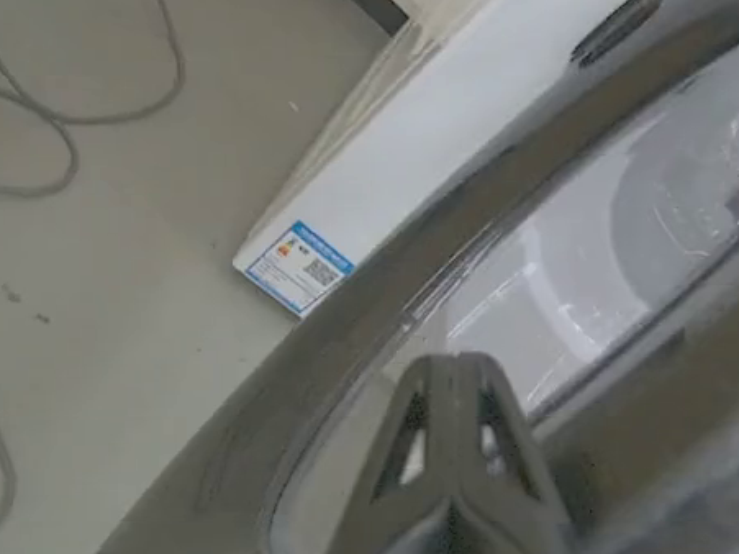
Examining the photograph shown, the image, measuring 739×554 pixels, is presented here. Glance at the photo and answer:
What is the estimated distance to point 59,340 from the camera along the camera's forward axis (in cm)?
70.5

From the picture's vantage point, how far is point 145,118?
2.796ft

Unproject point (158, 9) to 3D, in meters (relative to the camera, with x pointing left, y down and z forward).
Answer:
(0.230, -0.291, 0.928)

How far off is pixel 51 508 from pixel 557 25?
51.5 cm

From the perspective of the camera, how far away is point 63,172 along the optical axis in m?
0.776

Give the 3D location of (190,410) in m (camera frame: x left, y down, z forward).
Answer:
(0.161, 0.122, 0.741)

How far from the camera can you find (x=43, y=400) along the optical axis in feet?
2.214

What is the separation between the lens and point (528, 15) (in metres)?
0.506

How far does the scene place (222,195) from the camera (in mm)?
862

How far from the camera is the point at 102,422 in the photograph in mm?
693

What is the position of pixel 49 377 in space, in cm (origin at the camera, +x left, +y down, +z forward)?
(26.1, 8.4, 68.6)

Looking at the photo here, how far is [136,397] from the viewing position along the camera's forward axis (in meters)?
0.718

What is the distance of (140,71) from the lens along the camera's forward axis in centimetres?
87.7
